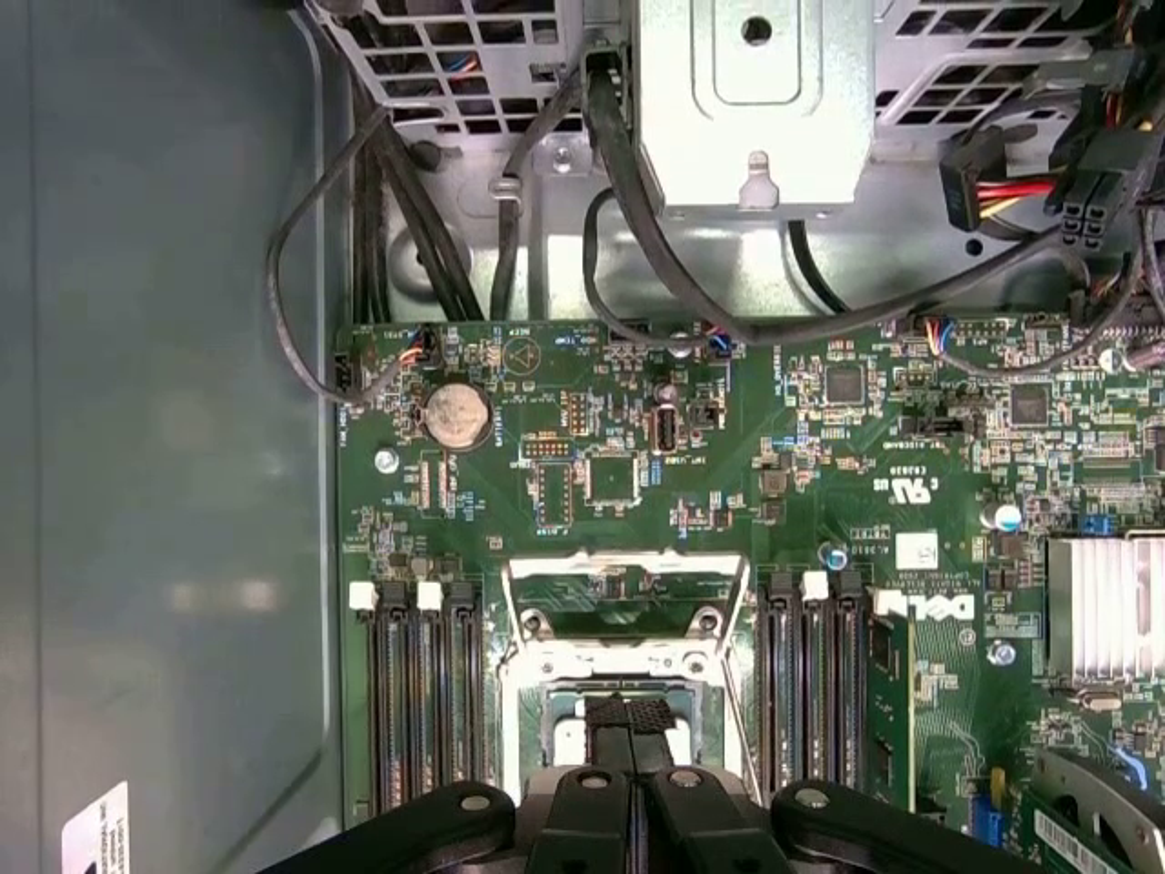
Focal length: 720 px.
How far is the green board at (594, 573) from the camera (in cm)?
23.0
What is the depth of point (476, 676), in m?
0.23
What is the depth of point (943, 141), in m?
0.24
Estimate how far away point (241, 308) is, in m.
0.18
